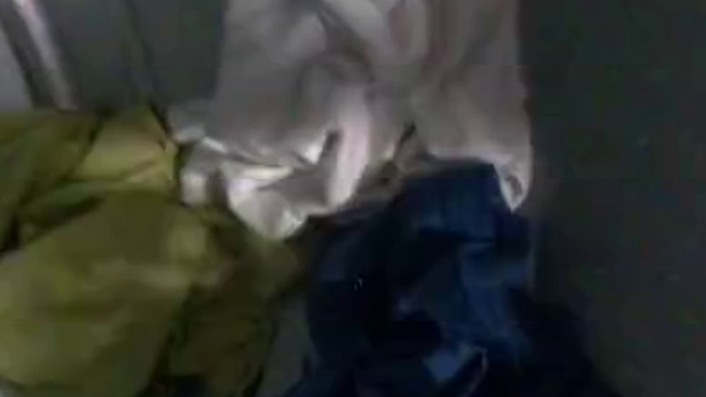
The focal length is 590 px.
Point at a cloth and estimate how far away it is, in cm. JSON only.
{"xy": [415, 18], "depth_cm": 29.8}
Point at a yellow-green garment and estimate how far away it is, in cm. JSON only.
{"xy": [109, 288], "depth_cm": 38.1}
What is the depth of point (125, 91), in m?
0.428
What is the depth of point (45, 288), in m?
0.377
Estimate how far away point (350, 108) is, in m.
0.319
